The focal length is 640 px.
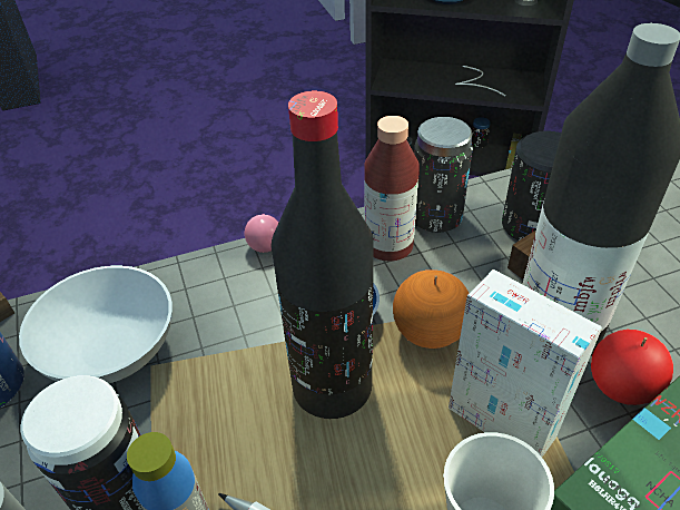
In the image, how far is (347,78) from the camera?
288.4 centimetres

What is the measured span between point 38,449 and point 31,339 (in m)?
0.226

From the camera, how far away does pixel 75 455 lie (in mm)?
419

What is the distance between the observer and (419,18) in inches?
88.70

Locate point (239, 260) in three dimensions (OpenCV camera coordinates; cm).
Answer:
(-11.4, 0.6, 73.7)

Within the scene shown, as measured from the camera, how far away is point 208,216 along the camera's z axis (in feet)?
7.363

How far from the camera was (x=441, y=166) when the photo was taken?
2.252ft

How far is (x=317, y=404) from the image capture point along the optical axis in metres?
0.569

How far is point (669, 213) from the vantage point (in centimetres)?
77.2

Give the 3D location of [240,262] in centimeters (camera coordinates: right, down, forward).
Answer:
(-11.2, 0.8, 73.4)

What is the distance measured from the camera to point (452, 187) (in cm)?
70.7

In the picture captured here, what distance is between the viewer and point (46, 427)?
0.429m

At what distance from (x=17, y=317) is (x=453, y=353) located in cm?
45.7

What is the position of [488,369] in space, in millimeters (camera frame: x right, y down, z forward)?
(118, 91, 511)
